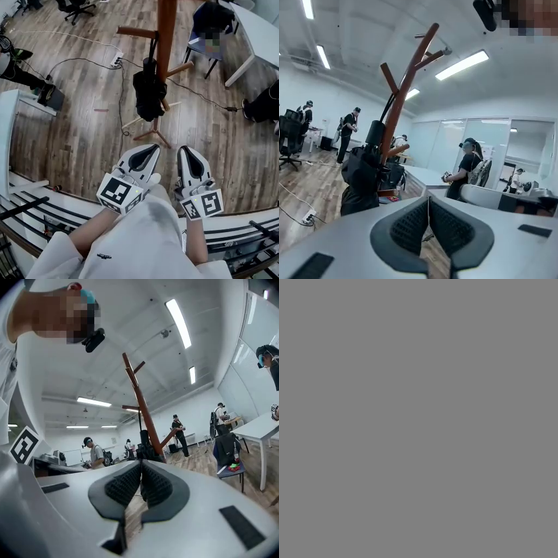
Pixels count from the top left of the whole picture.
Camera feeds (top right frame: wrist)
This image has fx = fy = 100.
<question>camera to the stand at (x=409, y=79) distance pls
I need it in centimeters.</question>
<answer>28.1cm</answer>
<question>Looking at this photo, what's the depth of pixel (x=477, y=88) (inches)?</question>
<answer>105.9in</answer>
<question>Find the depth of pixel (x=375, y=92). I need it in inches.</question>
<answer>178.0in</answer>
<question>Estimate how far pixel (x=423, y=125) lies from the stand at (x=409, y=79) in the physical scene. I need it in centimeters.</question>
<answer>440.9cm</answer>
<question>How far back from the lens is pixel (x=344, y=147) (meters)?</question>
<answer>2.962m</answer>
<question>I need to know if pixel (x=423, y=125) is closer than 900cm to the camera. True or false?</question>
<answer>true</answer>
